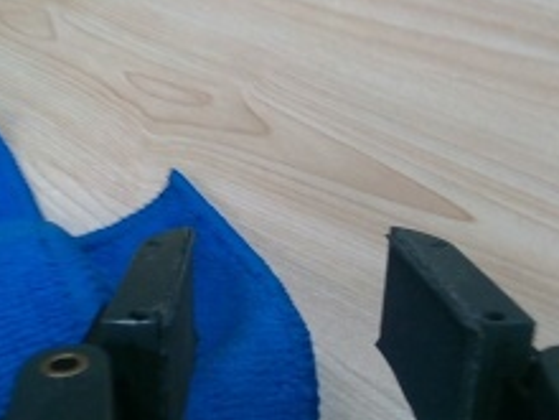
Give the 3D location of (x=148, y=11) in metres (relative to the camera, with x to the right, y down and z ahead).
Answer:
(-0.054, -0.081, 0.226)

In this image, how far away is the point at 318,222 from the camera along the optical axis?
0.568 ft

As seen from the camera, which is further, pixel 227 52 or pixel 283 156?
pixel 227 52

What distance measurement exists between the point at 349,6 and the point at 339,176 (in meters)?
0.083

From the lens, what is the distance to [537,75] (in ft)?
0.676

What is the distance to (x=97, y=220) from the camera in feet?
0.569

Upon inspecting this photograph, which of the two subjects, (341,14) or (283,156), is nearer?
(283,156)

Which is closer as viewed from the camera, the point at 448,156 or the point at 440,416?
the point at 440,416

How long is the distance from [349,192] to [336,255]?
0.077 ft

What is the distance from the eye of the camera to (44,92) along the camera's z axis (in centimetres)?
20.3

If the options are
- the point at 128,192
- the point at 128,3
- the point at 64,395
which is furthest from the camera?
the point at 128,3

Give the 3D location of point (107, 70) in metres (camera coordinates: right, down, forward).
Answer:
(-0.065, -0.053, 0.208)

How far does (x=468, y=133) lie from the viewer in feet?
0.630

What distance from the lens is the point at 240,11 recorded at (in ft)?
0.740

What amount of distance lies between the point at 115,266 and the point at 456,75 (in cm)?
13.7

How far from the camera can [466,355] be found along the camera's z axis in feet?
0.240

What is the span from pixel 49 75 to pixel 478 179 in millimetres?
159

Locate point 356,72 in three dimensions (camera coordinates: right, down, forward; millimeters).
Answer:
(28, -50, 207)

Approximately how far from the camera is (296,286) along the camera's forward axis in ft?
0.531

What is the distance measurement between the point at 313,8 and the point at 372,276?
0.387ft

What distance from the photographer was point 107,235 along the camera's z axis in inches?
6.67

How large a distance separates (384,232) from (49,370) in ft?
0.405

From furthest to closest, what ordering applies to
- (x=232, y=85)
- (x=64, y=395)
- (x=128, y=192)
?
(x=232, y=85)
(x=128, y=192)
(x=64, y=395)
